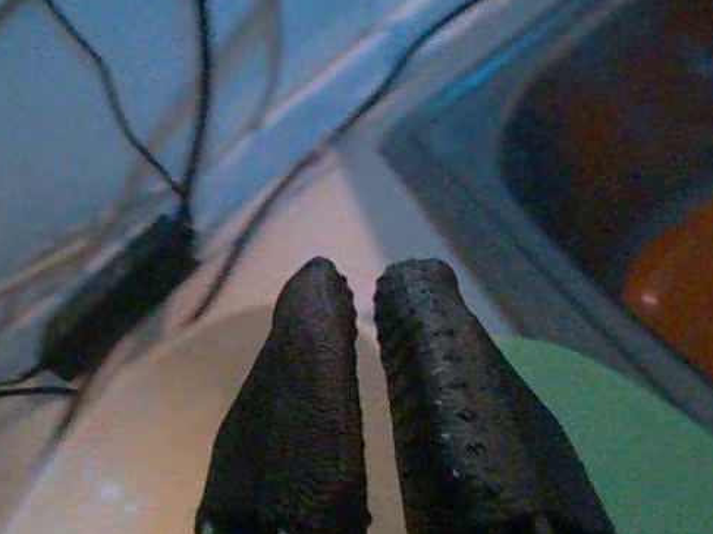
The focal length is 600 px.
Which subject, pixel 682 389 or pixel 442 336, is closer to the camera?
pixel 442 336

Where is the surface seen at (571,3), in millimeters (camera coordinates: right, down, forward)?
(125, -154, 353)

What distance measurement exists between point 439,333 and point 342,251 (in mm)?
253

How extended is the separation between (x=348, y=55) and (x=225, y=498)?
0.381 m

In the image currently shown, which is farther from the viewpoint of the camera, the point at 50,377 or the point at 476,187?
the point at 50,377

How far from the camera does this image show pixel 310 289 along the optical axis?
0.300 feet

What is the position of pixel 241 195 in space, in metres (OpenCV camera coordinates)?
(-0.084, -0.051, 0.427)

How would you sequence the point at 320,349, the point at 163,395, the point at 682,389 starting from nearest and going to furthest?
the point at 320,349, the point at 682,389, the point at 163,395

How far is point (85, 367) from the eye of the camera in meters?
0.408

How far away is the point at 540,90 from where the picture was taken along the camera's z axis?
13.04 inches

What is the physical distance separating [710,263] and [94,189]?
0.399 m

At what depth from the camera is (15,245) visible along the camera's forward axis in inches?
16.47

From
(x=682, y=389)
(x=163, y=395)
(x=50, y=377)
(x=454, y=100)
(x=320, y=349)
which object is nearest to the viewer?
(x=320, y=349)

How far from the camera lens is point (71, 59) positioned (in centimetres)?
35.0

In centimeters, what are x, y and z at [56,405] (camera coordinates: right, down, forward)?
(-20.8, 9.7, 40.2)

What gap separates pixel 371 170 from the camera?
361 millimetres

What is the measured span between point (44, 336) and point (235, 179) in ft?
0.596

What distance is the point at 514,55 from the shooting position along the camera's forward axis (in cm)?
35.4

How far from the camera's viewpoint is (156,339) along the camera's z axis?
1.245 feet

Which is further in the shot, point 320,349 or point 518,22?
point 518,22

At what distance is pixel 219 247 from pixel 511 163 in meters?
0.208

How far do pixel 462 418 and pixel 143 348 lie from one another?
13.92 inches

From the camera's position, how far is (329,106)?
41.1cm
